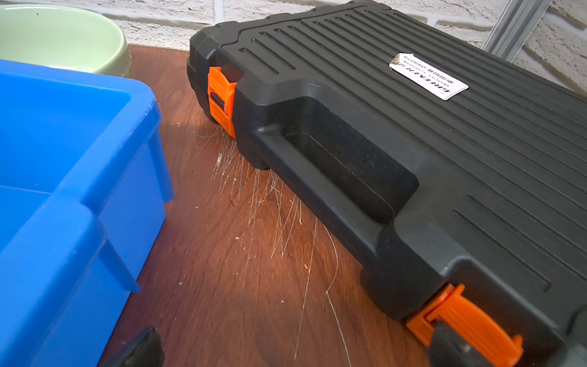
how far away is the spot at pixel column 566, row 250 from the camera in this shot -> 132 mm
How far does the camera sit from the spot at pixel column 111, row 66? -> 211 mm
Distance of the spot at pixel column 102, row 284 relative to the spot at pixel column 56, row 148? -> 96 mm
